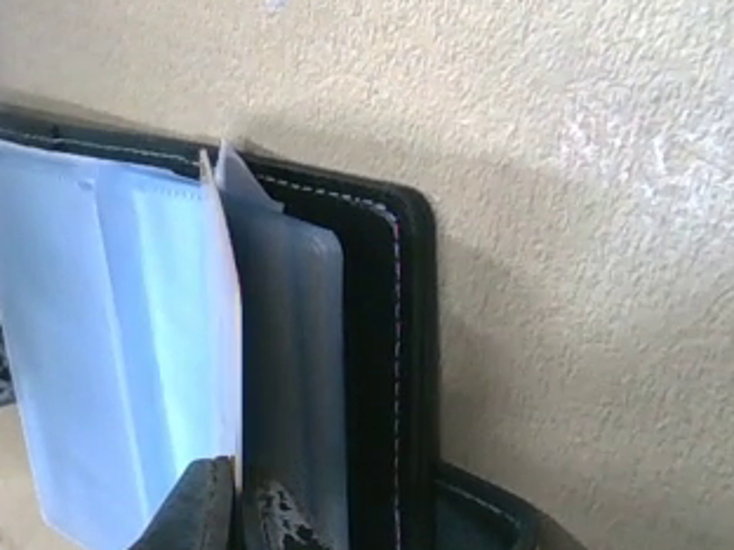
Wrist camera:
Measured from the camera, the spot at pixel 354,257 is six inches away.
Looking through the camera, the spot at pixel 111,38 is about seven inches away.
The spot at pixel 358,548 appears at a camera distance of six inches.
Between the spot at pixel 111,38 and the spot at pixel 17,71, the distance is two inches.
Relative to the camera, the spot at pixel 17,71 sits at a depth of nine inches.
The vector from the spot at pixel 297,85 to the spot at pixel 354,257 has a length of one inch.
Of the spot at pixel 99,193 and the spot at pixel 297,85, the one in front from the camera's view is the spot at pixel 297,85.
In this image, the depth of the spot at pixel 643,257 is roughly five inches.
